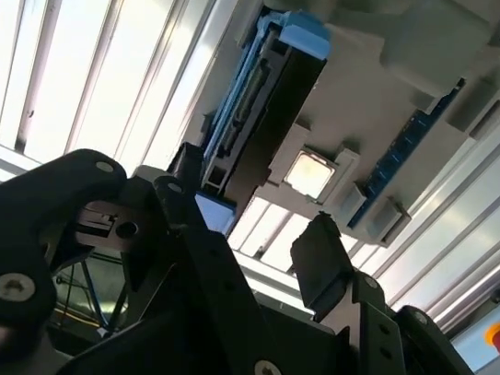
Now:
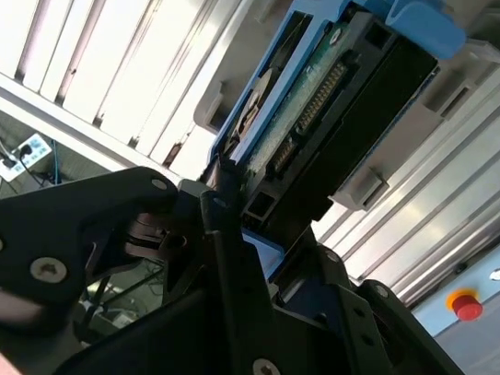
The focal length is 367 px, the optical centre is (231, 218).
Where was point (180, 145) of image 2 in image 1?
hidden
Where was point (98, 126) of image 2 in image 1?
hidden
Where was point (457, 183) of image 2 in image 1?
[489, 205]
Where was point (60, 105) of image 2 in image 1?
[21, 152]
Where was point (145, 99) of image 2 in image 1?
[116, 139]
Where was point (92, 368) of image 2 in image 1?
on the gripper
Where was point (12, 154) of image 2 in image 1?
hidden
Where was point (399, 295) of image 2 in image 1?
hidden
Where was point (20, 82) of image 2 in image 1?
out of view
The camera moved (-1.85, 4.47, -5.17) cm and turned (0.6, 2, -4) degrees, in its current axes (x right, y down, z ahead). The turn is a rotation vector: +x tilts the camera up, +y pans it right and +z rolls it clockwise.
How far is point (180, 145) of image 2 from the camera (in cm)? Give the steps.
In image 1: hidden, so can't triangulate
Depth by eye ~ 38.1 cm
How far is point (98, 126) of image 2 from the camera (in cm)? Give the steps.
In image 1: hidden, so can't triangulate
Depth by eye ~ 37.1 cm
